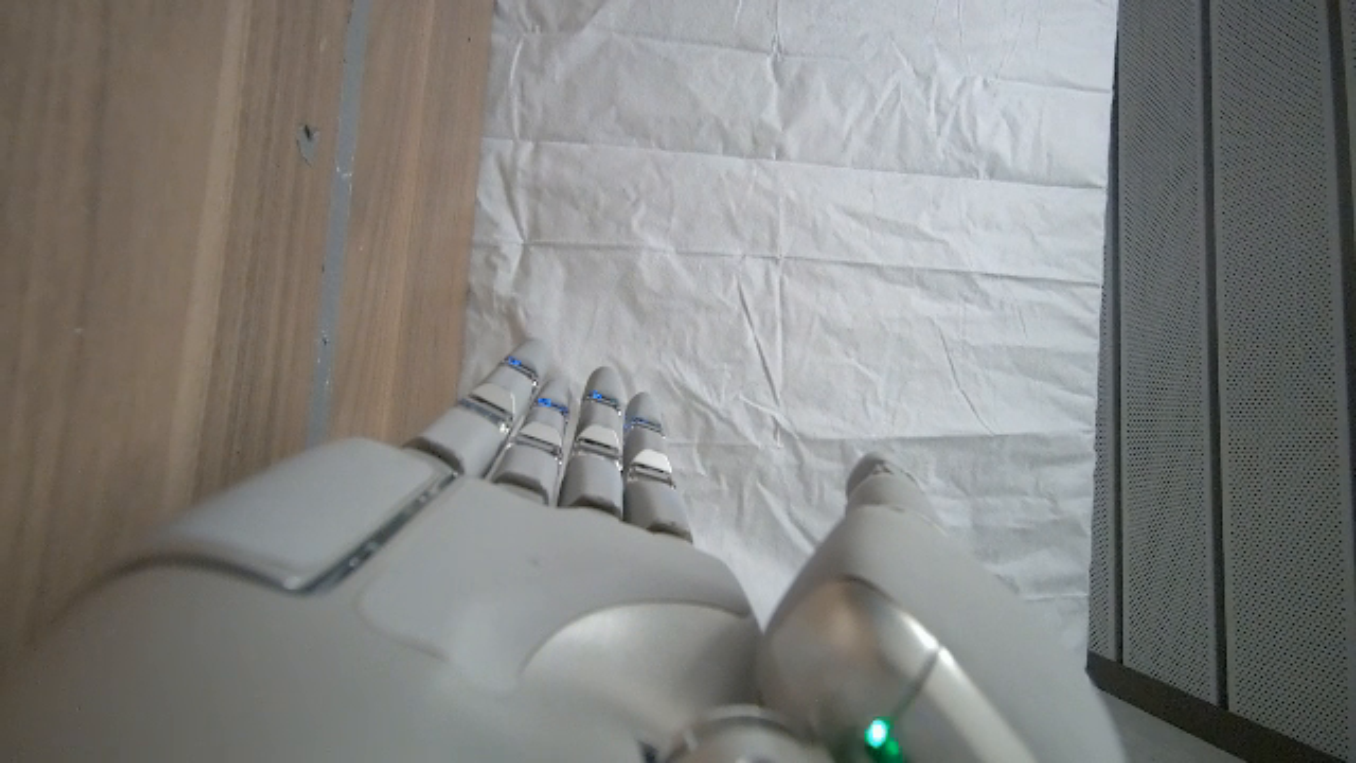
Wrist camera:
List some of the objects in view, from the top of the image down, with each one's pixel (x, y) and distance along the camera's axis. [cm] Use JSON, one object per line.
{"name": "white wrinkled sheet", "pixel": [825, 234], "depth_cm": 57.4}
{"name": "gray perforated panel", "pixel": [1166, 494], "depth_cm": 113.2}
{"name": "gray perforated panel", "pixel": [1102, 575], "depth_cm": 125.6}

